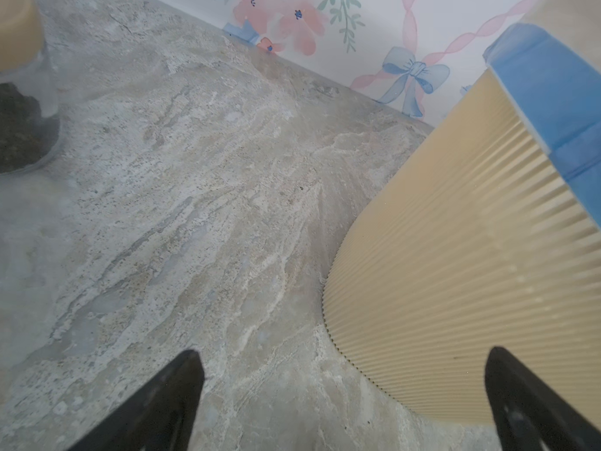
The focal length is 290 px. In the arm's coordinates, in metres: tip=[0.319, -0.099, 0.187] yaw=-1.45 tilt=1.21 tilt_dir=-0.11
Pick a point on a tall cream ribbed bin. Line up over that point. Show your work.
Tall cream ribbed bin: pixel (476, 260)
Spot straight below the gripper: (222, 408)
Offset right in the picture ≈ 0.077 m
Offset up in the picture ≈ 0.051 m
Picture right, in the arm's axes = (cos(yaw), sin(yaw)) = (cos(-1.45), sin(-1.45)) = (0.121, -0.993)
Picture up, in the arm's axes = (-sin(yaw), cos(yaw)) = (0.993, 0.121)
Move = offset right × picture right + offset up × picture up = 0.077 × (0.121, -0.993) + 0.051 × (0.993, 0.121) = (0.060, -0.070) m
New position = tip + move = (0.319, -0.099) + (0.060, -0.070) = (0.379, -0.169) m
Distance to move = √(0.060² + (-0.070)²) = 0.092 m
Already lined up (within 0.02 m)? 0.092 ≥ 0.02, so no
